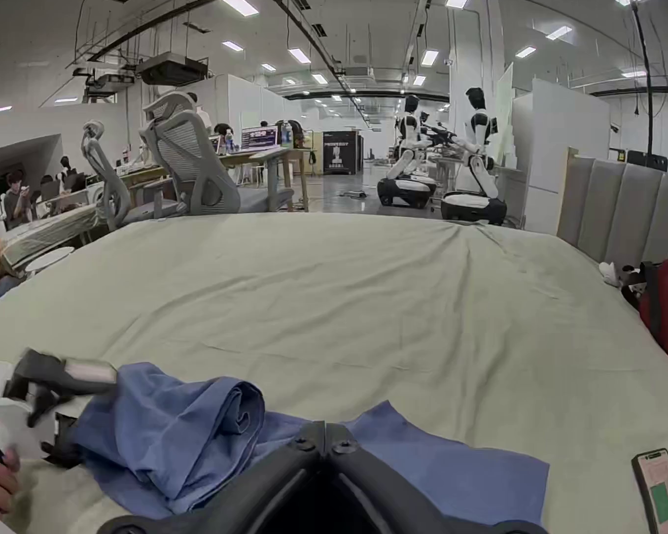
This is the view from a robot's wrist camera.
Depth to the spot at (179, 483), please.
13.6 centimeters
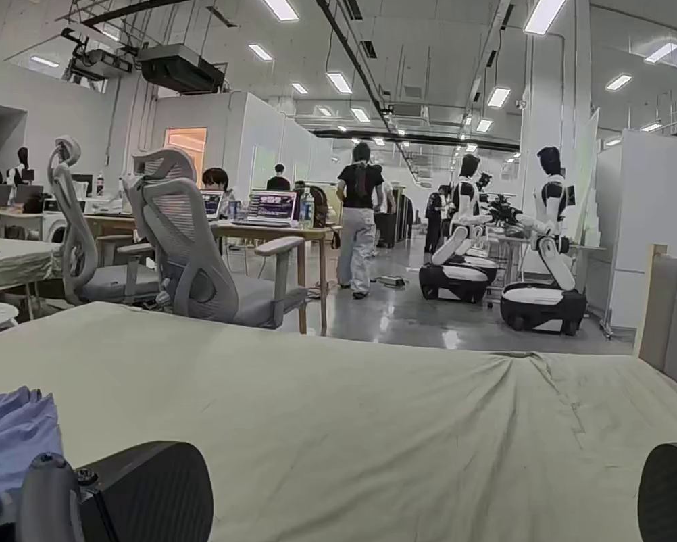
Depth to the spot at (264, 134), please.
743.5 centimeters
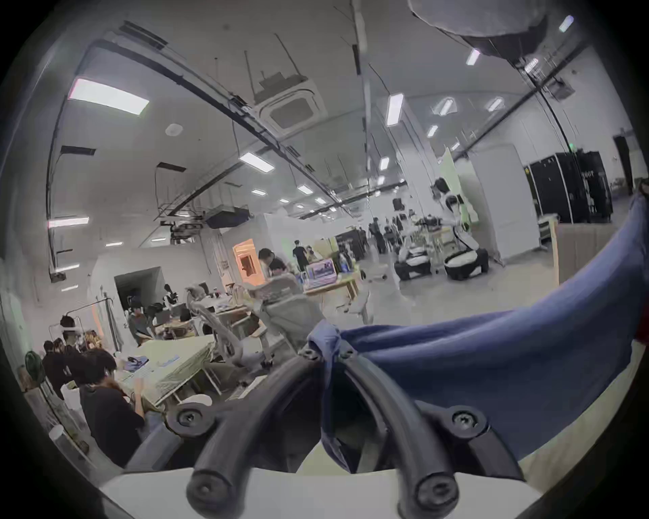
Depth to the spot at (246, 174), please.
646.2 centimeters
